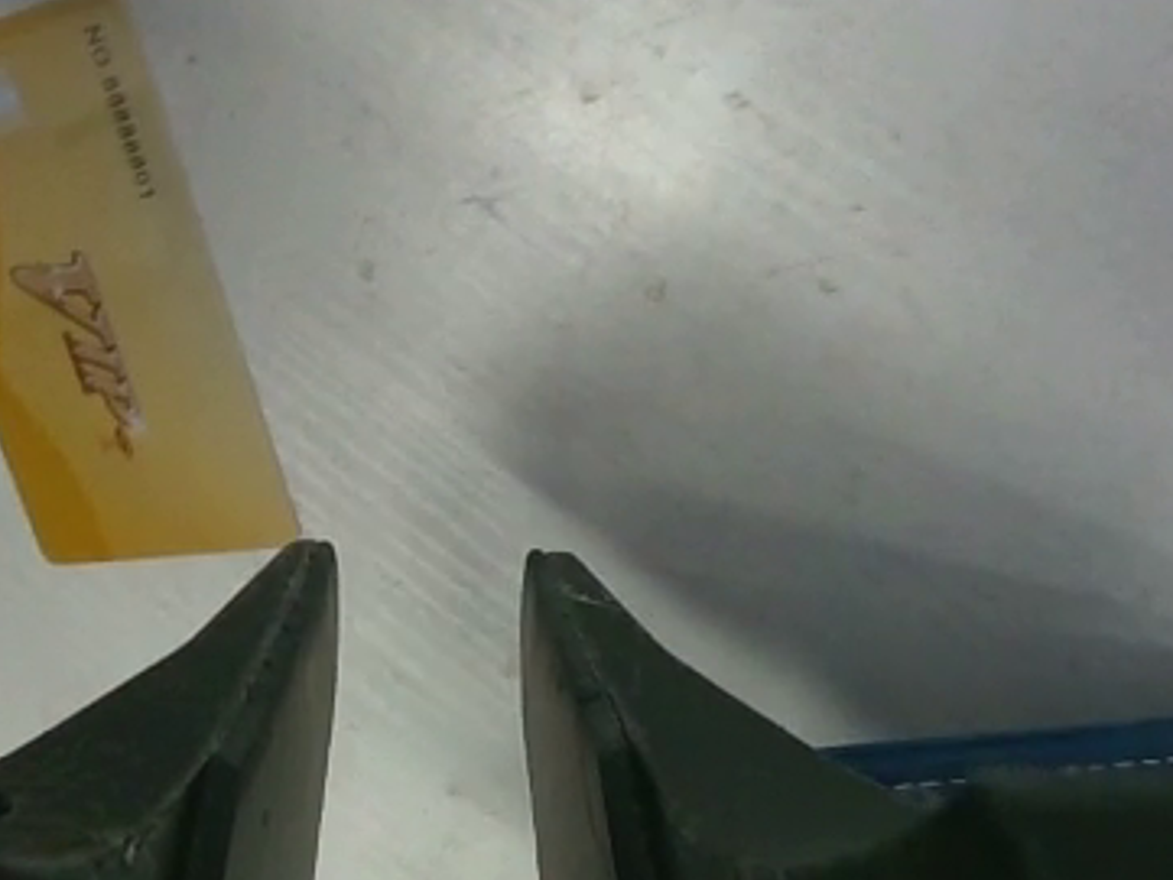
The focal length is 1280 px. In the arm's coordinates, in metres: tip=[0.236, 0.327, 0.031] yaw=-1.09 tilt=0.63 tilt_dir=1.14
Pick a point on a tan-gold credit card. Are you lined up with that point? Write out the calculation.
Tan-gold credit card: at (21, 125)
Spot straight below the gripper: (517, 477)
Offset right in the picture: about -0.079 m
Offset up in the picture: about 0.043 m
Picture right, in the arm's axes = (cos(yaw), sin(yaw)) = (cos(-1.09), sin(-1.09)) = (0.462, -0.887)
Picture up, in the arm's axes = (-sin(yaw), cos(yaw)) = (0.887, 0.462)
Move = offset right * picture right + offset up * picture up = -0.079 * (0.462, -0.887) + 0.043 * (0.887, 0.462) = (0.002, 0.090) m
Target = tip + move = (0.236, 0.327) + (0.002, 0.090) = (0.238, 0.417) m
Length of the move = sqrt(0.002^2 + 0.090^2) = 0.090 m
Lined up (within 0.02 m)? 0.090 >= 0.02, so no
